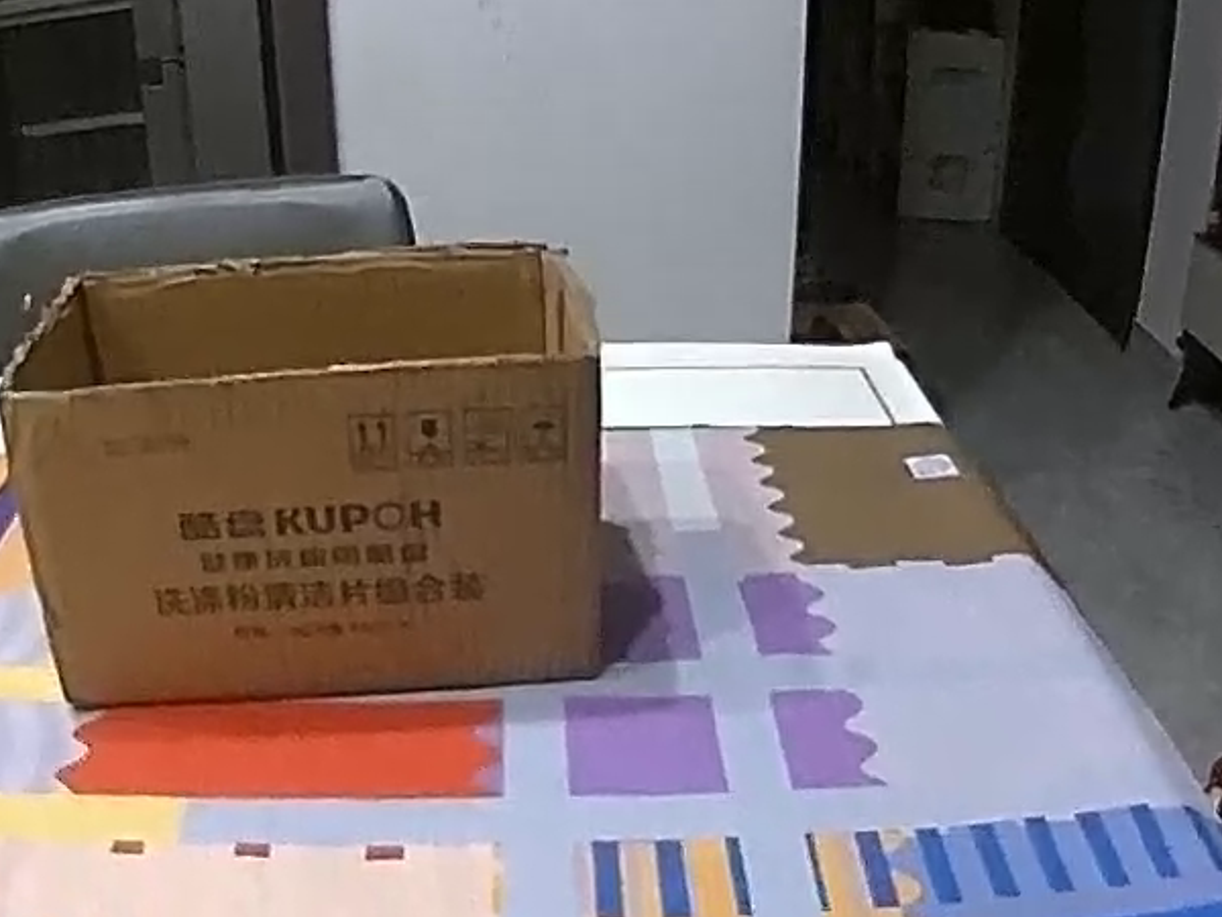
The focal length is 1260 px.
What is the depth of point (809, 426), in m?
0.761
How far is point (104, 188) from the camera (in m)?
3.435
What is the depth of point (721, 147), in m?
1.535
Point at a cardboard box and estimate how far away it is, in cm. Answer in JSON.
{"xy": [278, 475], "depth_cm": 47.8}
